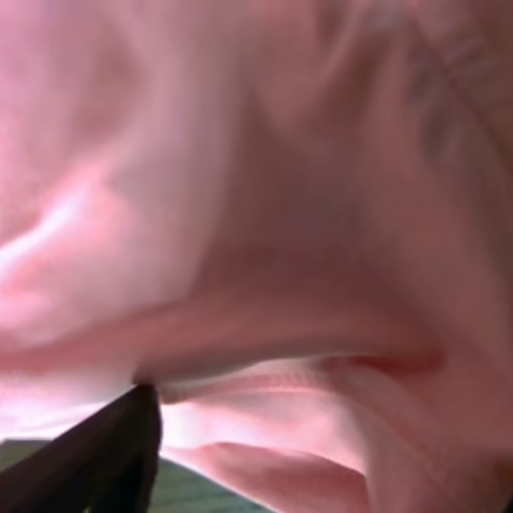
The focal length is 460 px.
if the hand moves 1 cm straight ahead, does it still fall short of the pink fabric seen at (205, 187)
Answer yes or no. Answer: Yes.
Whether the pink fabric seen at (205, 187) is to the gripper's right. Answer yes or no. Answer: No.
